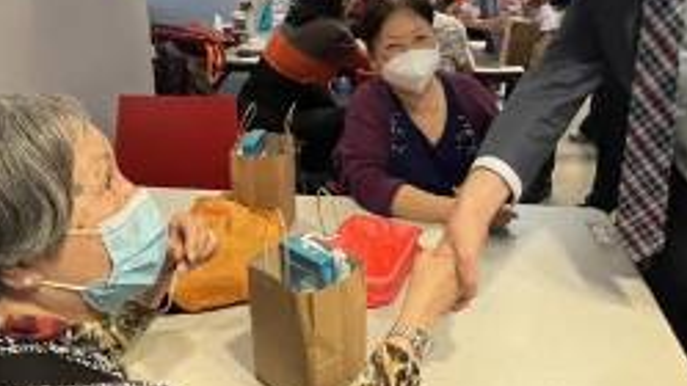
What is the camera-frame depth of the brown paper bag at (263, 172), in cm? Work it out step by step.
Edge pixels: (284, 133), (284, 223)
Physical span across the view ≈ 20.0 cm
Span in pixels = 223 - 133 = 90 px
Focal length ≈ 700 px
Depth = focal length * physical span / span in pixels = 700 * 20.0 / 90 = 155.6 cm
